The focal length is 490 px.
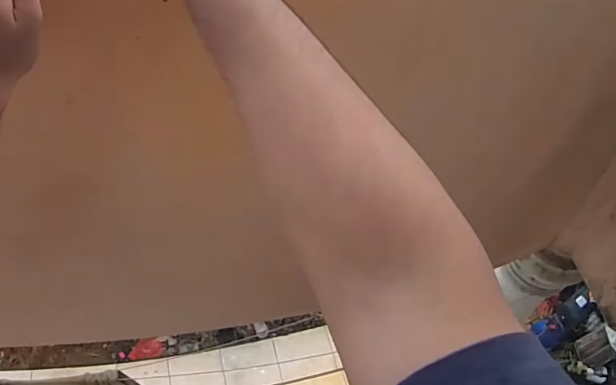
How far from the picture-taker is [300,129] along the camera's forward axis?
26.2cm

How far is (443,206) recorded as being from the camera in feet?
0.776

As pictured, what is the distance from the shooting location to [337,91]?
0.872ft

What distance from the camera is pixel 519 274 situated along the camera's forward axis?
141.9 cm

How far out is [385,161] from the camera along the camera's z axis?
0.241 metres

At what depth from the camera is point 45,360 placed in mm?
3490

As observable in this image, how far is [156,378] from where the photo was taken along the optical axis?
352.3 centimetres

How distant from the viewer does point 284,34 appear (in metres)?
0.279

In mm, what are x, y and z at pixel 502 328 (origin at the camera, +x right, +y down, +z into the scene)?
(97, 69, 223)

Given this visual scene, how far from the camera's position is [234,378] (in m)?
3.423
